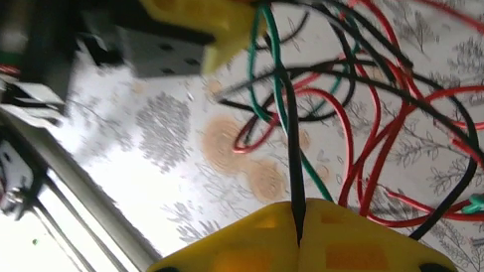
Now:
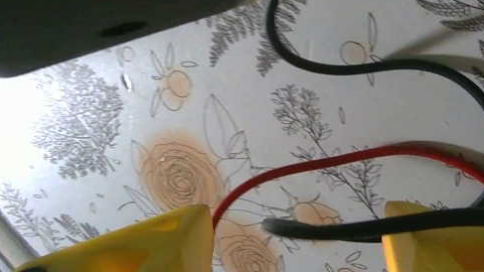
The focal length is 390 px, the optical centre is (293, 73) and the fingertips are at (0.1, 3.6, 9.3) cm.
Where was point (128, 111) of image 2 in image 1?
[193, 114]
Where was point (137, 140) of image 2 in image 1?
[199, 129]
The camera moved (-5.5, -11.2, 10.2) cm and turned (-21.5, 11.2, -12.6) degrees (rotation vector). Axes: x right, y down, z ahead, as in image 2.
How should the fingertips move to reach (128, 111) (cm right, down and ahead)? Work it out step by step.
Match in image 1: (193, 114)
Lens distortion: small
With the camera's turn undone = (193, 114) rotated by (21.5, -11.2, 12.6) degrees = (109, -73)
Shift in y = -73 - 111 = -184 px
Pixels from centre = -73 - 73 = -146 px
Depth = (focal length * move down - pixels from centre * move ahead) / shift = (390 * (-11.2) - (-146) * 10.2) / (-184) = (-4368 - (-1489.2)) / (-184) = -2878.8 / (-184) = 15.6 cm
Right of the camera = (x - centre x) * depth / focal length = (128 - 293) * 15.6 / 390 = -6.6 cm
Down from the camera = (y - centre y) * depth / focal length = (111 - 73) * 15.6 / 390 = 1.5 cm
Offset = (right, down, depth) - fingertips = (-6.6, 1.5, 15.6) - (0.1, 3.6, 9.3) = (-6.7, -2.1, 6.3) cm
Between the fingers? no
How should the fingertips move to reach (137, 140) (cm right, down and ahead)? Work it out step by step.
Match in image 1: (199, 129)
Lens distortion: small
With the camera's turn undone = (199, 129) rotated by (21.5, -11.2, 12.6) degrees = (115, -54)
Shift in y = -54 - 140 = -194 px
Pixels from centre = -54 - 73 = -127 px
Depth = (focal length * move down - pixels from centre * move ahead) / shift = (390 * (-11.2) - (-127) * 10.2) / (-194) = (-4368 - (-1295.4)) / (-194) = -3072.6 / (-194) = 15.8 cm
Right of the camera = (x - centre x) * depth / focal length = (137 - 293) * 15.8 / 390 = -6.3 cm
Down from the camera = (y - centre y) * depth / focal length = (140 - 73) * 15.8 / 390 = 2.7 cm
Offset = (right, down, depth) - fingertips = (-6.3, 2.7, 15.8) - (0.1, 3.6, 9.3) = (-6.4, -0.9, 6.5) cm
Between the fingers? no
